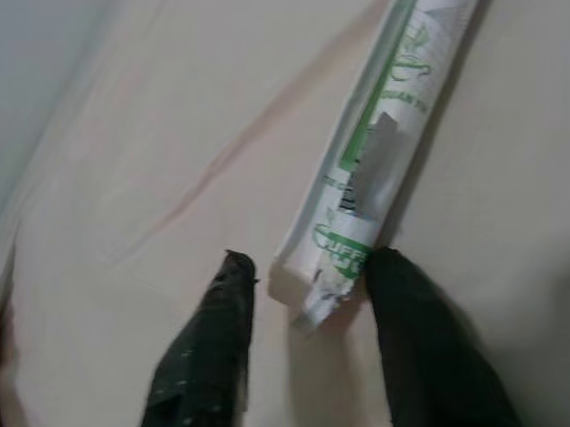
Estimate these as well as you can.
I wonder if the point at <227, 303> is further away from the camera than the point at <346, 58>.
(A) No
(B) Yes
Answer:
A
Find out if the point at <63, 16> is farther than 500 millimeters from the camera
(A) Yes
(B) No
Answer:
A
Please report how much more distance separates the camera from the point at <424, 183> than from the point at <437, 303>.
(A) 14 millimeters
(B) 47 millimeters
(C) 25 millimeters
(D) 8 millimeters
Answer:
C
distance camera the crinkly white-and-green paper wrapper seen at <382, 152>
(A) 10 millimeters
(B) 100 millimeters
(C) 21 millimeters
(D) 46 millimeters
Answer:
B
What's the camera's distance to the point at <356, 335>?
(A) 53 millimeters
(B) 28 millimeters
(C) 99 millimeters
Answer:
C
